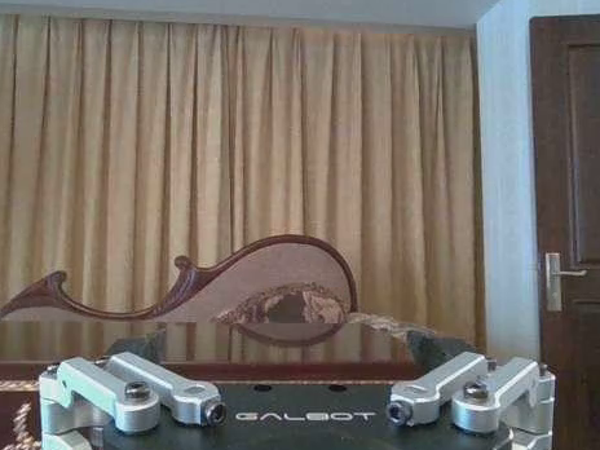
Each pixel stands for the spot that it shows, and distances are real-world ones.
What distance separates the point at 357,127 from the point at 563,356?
1620 mm

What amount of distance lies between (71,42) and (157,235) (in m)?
1.23

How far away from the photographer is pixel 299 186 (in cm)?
295.7

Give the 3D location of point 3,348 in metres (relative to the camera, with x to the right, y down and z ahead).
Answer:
(-0.471, 0.196, 0.766)

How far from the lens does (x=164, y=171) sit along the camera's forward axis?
286.2 cm

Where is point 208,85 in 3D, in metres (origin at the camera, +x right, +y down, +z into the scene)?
(-0.529, -0.805, 2.891)

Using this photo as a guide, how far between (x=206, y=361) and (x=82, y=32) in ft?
8.92

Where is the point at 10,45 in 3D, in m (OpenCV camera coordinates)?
(-1.651, -1.027, 2.757)

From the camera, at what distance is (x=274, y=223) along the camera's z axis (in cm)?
296.8

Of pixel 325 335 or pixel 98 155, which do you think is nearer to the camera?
pixel 325 335

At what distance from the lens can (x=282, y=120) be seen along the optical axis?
3002mm

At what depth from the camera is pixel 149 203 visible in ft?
9.21

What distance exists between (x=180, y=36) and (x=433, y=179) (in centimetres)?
173.2

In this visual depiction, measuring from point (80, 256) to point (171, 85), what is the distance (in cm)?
110.3

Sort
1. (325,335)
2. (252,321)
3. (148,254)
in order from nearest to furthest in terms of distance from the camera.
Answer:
(325,335) → (252,321) → (148,254)

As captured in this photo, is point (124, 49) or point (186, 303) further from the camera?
point (124, 49)

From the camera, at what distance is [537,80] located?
2211mm

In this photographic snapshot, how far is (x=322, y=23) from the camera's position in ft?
9.63

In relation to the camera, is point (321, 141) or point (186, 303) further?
point (321, 141)

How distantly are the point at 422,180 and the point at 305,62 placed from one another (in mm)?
996

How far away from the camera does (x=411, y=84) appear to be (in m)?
3.13

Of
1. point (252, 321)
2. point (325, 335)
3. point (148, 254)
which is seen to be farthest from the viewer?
point (148, 254)

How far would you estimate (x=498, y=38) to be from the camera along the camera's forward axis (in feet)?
8.43
